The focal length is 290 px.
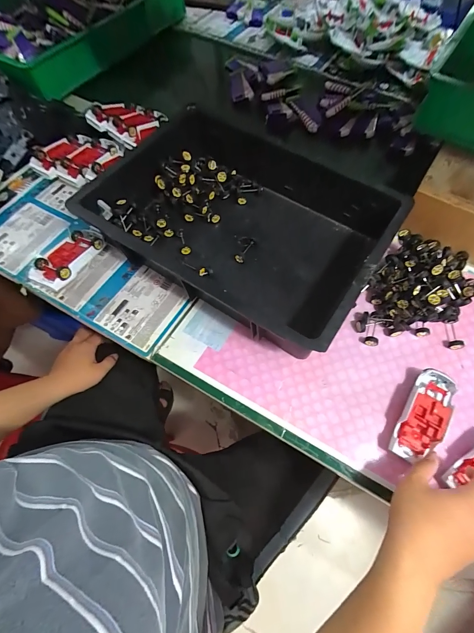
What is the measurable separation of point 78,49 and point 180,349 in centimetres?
71.6

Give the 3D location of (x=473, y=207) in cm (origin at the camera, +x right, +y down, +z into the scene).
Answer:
(36.4, -16.4, 42.3)

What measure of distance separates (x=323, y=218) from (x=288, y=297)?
0.587ft

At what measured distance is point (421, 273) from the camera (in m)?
0.43

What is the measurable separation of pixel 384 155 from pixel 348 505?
3.433 ft

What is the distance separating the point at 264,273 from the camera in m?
0.51

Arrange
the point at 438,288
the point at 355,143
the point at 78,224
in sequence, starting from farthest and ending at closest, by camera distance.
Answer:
the point at 355,143
the point at 78,224
the point at 438,288

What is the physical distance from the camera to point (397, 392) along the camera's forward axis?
0.39 metres

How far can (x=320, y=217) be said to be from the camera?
54.9 cm

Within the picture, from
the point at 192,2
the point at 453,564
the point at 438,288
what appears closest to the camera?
the point at 453,564

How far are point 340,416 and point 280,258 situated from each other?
0.926 ft

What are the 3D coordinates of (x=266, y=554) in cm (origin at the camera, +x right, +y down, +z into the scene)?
(4.7, 37.1, 41.4)

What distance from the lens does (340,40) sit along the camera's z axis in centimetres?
80.1

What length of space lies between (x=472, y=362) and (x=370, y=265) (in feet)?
0.74

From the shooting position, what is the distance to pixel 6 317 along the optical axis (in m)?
0.82

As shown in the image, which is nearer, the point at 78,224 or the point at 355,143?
the point at 78,224

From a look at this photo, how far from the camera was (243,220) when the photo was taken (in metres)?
0.55

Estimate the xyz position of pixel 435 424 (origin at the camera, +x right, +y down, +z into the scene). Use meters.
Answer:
(0.261, 0.142, 0.343)

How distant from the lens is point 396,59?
0.76 m

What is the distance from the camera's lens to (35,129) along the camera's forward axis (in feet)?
2.22

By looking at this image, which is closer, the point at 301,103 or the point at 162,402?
the point at 301,103

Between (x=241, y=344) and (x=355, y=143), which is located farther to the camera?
(x=355, y=143)

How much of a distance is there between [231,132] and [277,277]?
0.28 metres
